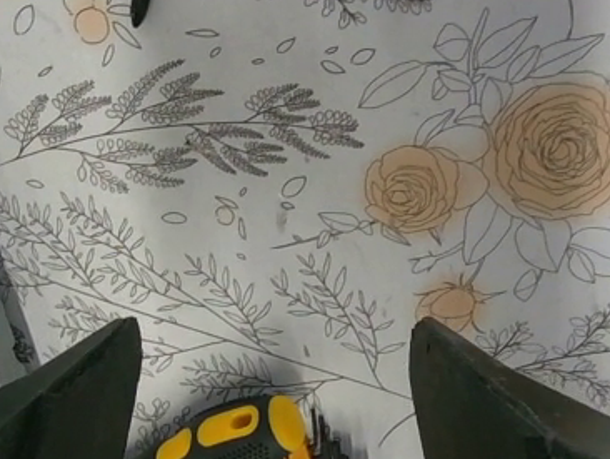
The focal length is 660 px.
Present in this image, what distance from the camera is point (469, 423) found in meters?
0.103

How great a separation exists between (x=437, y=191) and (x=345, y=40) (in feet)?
0.162

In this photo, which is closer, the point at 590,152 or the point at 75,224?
the point at 590,152

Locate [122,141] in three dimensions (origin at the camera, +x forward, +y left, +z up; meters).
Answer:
(0.197, 0.056, 0.027)

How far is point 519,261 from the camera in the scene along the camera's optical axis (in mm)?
192

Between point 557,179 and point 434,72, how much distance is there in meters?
0.045

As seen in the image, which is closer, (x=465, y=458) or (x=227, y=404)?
(x=465, y=458)

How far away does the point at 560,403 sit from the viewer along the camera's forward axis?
9.3 cm

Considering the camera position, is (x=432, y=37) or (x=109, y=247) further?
(x=109, y=247)

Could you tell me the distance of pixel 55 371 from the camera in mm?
104

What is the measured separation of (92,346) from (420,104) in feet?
0.363

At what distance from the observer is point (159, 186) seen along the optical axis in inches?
7.89

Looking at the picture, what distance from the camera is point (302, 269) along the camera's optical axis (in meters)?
0.203

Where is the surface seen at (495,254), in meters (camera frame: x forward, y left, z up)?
(0.193, -0.055, -0.007)

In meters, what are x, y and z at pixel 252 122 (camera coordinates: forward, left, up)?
(0.190, 0.015, 0.031)

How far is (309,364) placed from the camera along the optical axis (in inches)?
8.40

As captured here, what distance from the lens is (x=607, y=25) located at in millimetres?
170

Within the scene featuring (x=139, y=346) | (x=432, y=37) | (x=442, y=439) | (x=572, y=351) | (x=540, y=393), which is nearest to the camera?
(x=540, y=393)

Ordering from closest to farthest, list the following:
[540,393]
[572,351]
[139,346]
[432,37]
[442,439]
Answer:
[540,393], [442,439], [139,346], [432,37], [572,351]

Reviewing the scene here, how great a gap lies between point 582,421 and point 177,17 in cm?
14.8

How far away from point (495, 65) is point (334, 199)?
5.7cm

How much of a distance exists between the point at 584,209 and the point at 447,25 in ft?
0.208

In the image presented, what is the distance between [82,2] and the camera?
18.6 centimetres
